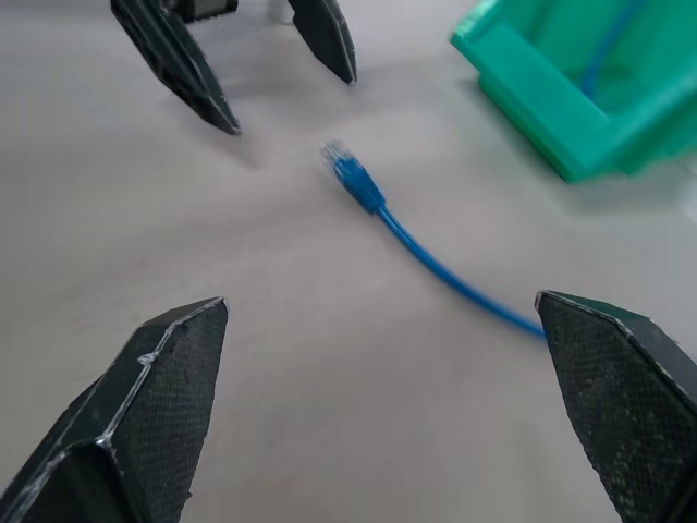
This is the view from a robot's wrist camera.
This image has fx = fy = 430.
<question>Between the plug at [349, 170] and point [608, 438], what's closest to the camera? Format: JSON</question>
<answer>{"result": "point [608, 438]"}</answer>
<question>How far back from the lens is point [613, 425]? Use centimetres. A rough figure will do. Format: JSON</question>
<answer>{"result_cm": 7}</answer>
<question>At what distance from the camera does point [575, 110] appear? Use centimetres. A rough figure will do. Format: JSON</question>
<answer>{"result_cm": 22}</answer>
